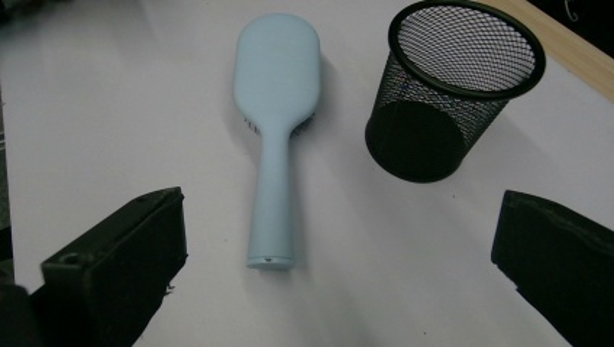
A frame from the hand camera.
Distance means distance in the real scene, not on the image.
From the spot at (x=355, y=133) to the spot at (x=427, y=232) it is 99 mm.
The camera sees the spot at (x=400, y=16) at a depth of 197 mm.
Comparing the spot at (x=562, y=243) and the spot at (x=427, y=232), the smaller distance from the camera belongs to the spot at (x=562, y=243).
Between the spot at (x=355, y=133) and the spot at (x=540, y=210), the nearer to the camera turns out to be the spot at (x=540, y=210).
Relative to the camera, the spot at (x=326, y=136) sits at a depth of 269 mm.
